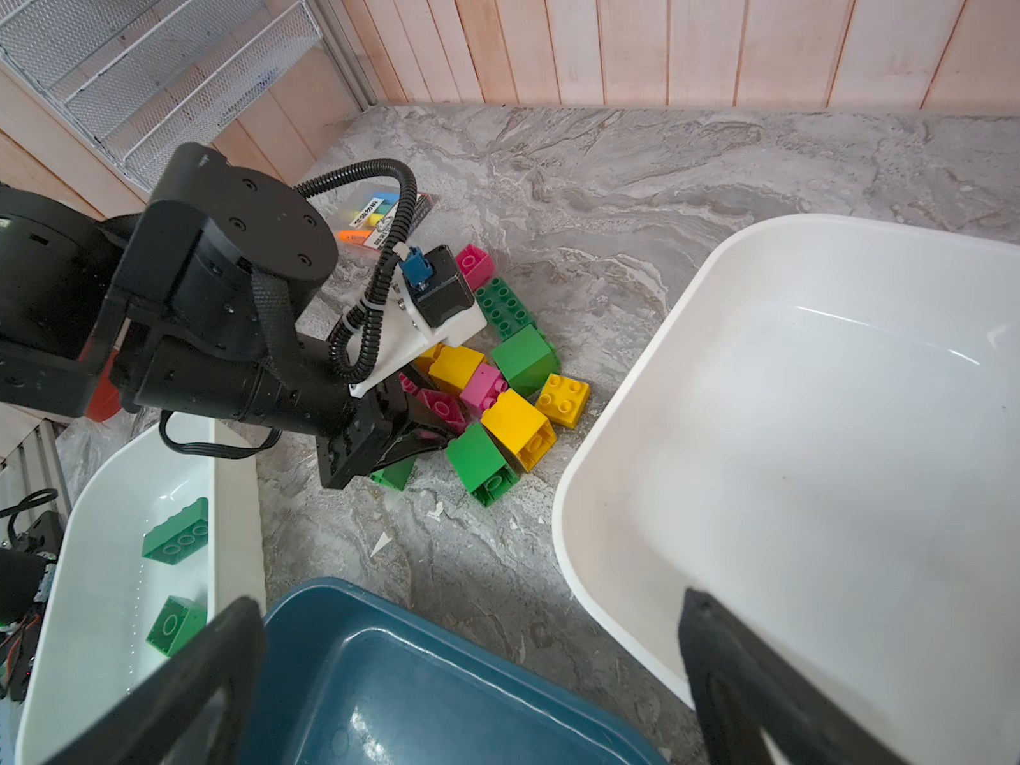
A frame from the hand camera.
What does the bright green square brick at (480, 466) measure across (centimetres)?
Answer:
3.2 centimeters.
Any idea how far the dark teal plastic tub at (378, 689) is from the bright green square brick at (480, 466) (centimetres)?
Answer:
14.5 centimeters.
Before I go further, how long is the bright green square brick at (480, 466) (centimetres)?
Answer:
5.2 centimeters.
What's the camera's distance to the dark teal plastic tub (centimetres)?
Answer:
27.0 centimeters.
